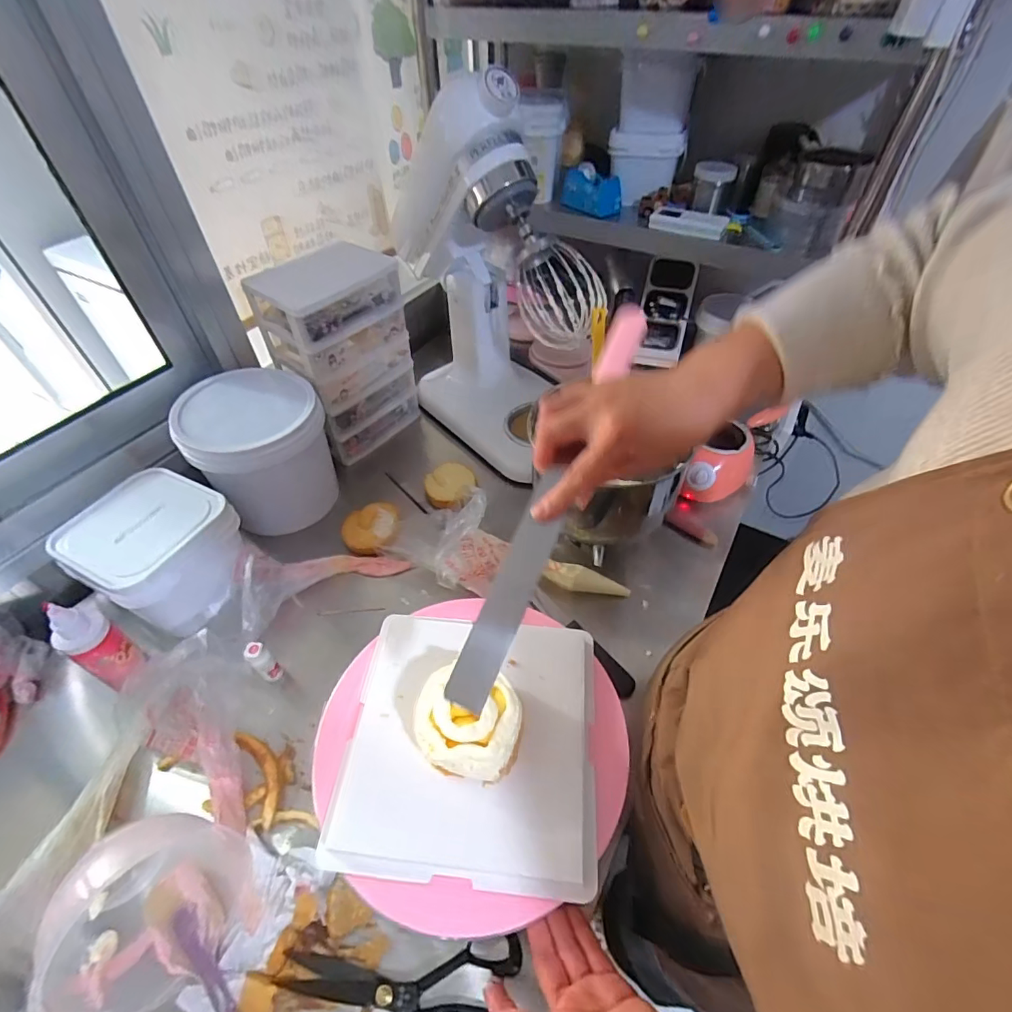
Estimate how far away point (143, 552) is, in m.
0.608
